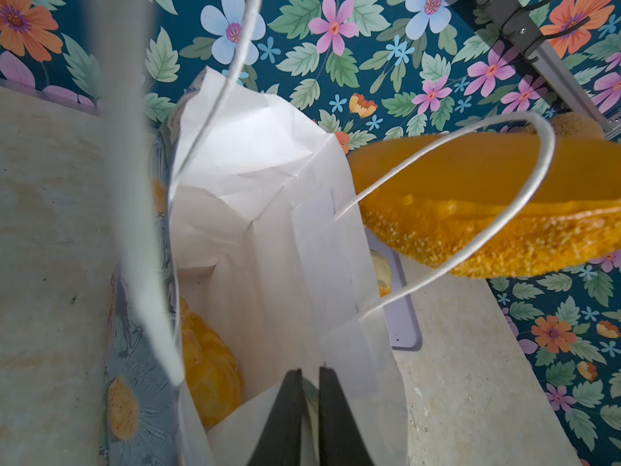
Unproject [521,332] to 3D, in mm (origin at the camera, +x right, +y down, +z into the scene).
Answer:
(599, 264, 722)

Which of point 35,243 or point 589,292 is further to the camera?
point 589,292

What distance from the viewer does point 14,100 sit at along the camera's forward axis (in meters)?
0.360

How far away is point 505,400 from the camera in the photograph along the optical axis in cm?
53.9

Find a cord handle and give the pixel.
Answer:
[545,160]

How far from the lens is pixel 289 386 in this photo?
83 millimetres

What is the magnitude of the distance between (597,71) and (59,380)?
955 millimetres

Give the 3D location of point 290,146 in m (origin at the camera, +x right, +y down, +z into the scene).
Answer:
(-0.014, -0.055, 0.177)

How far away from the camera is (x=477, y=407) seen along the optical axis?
1.610 feet

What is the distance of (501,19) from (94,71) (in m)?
0.611

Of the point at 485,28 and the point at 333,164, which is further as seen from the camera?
the point at 485,28

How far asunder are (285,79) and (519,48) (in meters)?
0.392

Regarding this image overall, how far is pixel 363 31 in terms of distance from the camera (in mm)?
400

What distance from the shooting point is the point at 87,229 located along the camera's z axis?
32.2 centimetres

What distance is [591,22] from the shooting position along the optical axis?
441 millimetres

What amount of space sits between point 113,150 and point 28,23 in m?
0.160

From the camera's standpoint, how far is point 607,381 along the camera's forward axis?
57.9 cm
